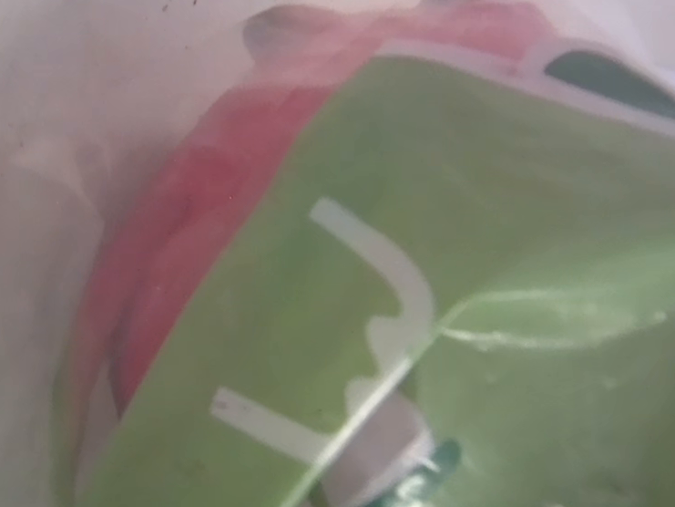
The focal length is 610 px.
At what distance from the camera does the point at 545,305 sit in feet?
0.28

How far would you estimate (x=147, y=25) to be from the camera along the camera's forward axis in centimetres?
12.1

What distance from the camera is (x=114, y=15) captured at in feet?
0.36

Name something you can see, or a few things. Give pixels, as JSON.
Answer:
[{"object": "dragon fruit", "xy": [169, 206]}]

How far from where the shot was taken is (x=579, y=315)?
90mm

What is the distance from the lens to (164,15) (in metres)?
0.12

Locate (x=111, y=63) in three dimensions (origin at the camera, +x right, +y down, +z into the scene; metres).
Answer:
(-0.043, -0.035, 0.113)

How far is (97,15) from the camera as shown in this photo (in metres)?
0.11

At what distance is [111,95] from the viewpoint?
115 millimetres

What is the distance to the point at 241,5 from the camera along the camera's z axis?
0.500 feet
